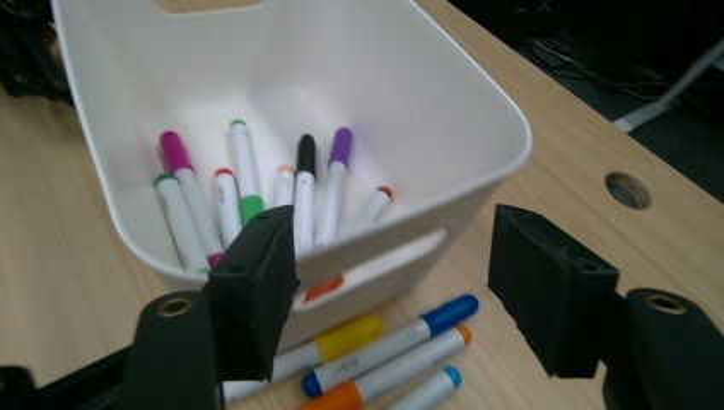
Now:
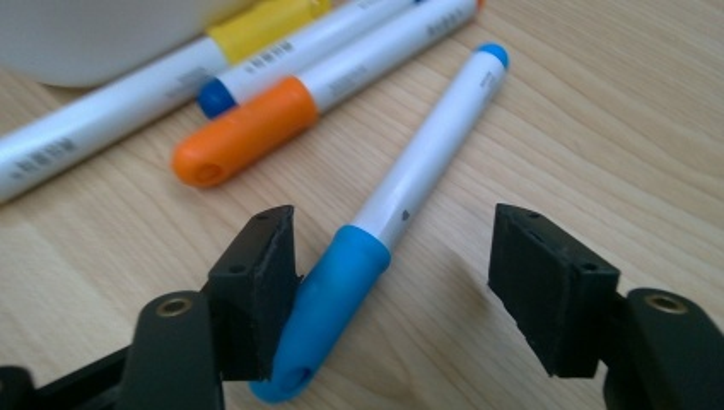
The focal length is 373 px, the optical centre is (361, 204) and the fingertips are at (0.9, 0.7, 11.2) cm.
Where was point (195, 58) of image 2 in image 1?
[304, 356]
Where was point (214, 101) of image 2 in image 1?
[310, 387]
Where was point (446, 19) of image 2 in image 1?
[445, 356]
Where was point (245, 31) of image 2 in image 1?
[334, 341]
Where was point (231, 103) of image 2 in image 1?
[319, 391]
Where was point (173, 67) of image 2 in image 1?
[293, 360]
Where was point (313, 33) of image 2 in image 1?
[370, 353]
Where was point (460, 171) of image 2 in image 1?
out of view
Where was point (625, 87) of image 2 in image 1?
out of view
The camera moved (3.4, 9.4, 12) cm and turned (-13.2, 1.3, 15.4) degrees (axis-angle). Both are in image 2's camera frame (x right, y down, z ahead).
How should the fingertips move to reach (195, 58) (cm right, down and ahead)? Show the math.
Same point in image 1: (304, 356)
Lens distortion: small
Corrected for the turn = (304, 356) rotated by (13.2, -1.3, -15.4) degrees = (328, 274)
Shift in y = 274 - 58 = 216 px
Pixels from centre = 274 - 204 = 70 px
Depth = (focal length × move down - pixels from centre × move ahead) / shift = (373 × 9.4 - 70 × 12) / 216 = (3506.2 - 840) / 216 = 2666.2 / 216 = 12.3 cm
Right of the camera = (x - centre x) × depth / focal length = (195 - 361) × 12.3 / 373 = -5.5 cm
Down from the camera = (y - centre y) × depth / focal length = (58 - 204) × 12.3 / 373 = -4.8 cm
Offset = (right, down, depth) - fingertips = (-5.5, -4.8, 12.3) - (0.9, 0.7, 11.2) = (-6.4, -5.5, 1.1) cm
Is that point where the fingertips would close? no
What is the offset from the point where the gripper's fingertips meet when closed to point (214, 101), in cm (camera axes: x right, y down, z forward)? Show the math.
Same point in image 1: (310, 387)
Lens distortion: small
Corrected for the turn = (310, 387) rotated by (13.2, -1.3, -15.4) degrees = (342, 298)
Shift in y = 298 - 101 = 197 px
Pixels from centre = 298 - 204 = 94 px
Depth = (focal length × move down - pixels from centre × move ahead) / shift = (373 × 9.4 - 94 × 12) / 197 = (3506.2 - 1128) / 197 = 2378.2 / 197 = 12.1 cm
Right of the camera = (x - centre x) × depth / focal length = (214 - 361) × 12.1 / 373 = -4.8 cm
Down from the camera = (y - centre y) × depth / focal length = (101 - 204) × 12.1 / 373 = -3.3 cm
Offset = (right, down, depth) - fingertips = (-4.8, -3.3, 12.1) - (0.9, 0.7, 11.2) = (-5.7, -4.0, 0.9) cm
Is that point where the fingertips would close? no
